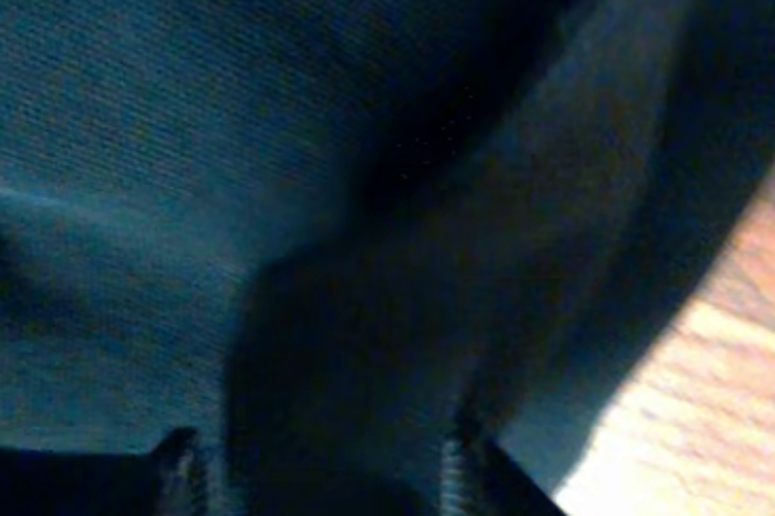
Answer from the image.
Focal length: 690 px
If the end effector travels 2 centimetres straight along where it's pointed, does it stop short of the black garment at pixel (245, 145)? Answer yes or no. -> Yes
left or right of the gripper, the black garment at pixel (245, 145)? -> For the black garment at pixel (245, 145), it's left.
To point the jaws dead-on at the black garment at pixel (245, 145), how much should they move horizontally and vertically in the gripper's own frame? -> Move the gripper 1.3 centimetres left and 3.4 centimetres up.
